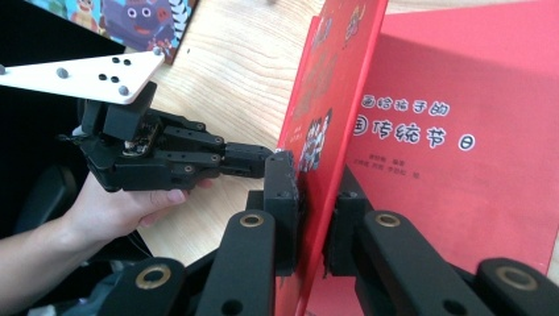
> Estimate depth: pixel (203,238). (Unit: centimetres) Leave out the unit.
28.5
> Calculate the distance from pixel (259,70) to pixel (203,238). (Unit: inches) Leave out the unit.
6.9
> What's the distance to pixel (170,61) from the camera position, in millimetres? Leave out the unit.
370
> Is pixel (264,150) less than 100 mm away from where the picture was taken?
No
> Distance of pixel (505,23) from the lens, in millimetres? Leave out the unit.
168
